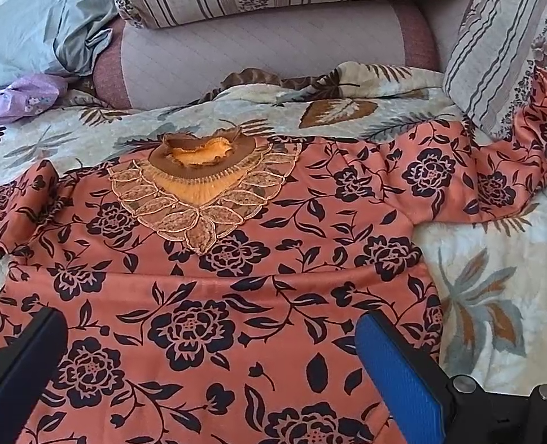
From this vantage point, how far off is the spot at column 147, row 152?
0.509 m.
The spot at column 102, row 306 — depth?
0.307 m.
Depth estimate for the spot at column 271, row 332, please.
0.289 m.
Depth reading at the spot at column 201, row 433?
0.223 m.
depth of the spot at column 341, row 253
0.361 m.
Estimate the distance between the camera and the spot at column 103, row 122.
0.652 m.
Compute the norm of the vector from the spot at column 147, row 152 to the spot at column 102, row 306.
0.283 m.
